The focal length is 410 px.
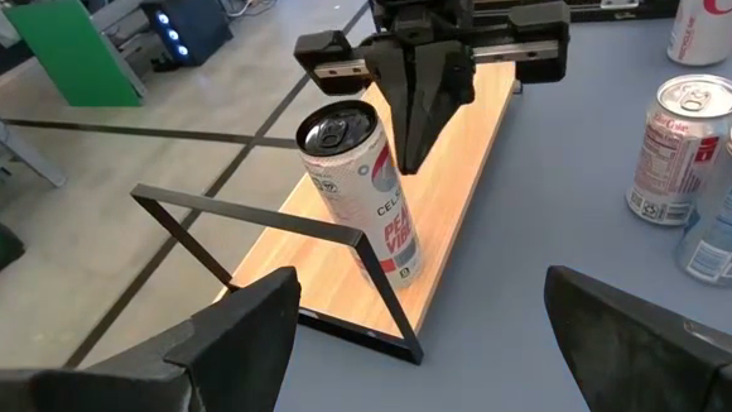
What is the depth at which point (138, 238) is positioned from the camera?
2.04 meters

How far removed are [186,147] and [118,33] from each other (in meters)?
1.49

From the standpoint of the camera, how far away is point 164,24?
312.1 centimetres

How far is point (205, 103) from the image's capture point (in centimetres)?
287.6

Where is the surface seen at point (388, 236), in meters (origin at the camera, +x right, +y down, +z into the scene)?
(0.017, 0.023, 0.300)

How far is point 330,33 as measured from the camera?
286 mm

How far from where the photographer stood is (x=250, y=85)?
2.88 m

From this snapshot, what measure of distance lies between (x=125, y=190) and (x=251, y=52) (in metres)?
1.53

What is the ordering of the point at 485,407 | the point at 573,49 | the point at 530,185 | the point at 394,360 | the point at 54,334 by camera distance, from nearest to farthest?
the point at 485,407 → the point at 394,360 → the point at 530,185 → the point at 573,49 → the point at 54,334

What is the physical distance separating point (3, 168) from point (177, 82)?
4.298ft

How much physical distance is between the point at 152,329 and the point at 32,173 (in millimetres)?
2020

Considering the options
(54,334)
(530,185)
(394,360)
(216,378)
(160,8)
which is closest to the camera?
(216,378)

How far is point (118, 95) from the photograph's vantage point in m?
3.12

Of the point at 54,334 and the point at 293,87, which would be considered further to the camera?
the point at 293,87

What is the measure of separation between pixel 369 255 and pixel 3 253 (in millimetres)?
2701

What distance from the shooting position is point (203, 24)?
10.798 ft

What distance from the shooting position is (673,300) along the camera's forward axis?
1.075 feet

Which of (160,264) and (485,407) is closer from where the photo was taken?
(485,407)

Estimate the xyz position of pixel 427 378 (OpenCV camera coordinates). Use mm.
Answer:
(53, 148, 344)

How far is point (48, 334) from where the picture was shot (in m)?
1.76

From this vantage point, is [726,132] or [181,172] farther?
[181,172]

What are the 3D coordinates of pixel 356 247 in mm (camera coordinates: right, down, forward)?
(-5, 23, 226)

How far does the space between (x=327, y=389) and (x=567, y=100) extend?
18.46 inches
